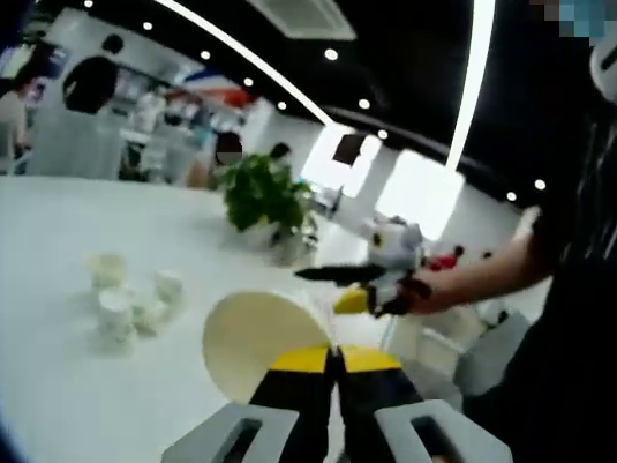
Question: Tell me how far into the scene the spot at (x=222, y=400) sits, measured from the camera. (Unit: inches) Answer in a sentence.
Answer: Looking through the camera, the spot at (x=222, y=400) is about 11 in away.

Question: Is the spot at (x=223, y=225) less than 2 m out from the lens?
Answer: Yes.

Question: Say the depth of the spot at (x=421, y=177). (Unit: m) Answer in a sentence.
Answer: The distance between the lens and the spot at (x=421, y=177) is 4.81 m.

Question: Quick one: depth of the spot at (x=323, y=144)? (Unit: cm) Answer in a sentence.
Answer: Along the camera's viewing axis, the spot at (x=323, y=144) is 546 cm out.

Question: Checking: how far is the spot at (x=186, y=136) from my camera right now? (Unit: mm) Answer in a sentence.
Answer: The camera sees the spot at (x=186, y=136) at a depth of 2554 mm.

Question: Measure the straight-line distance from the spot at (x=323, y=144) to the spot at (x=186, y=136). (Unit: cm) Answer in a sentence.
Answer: distance from the spot at (x=323, y=144) to the spot at (x=186, y=136) is roughly 353 cm

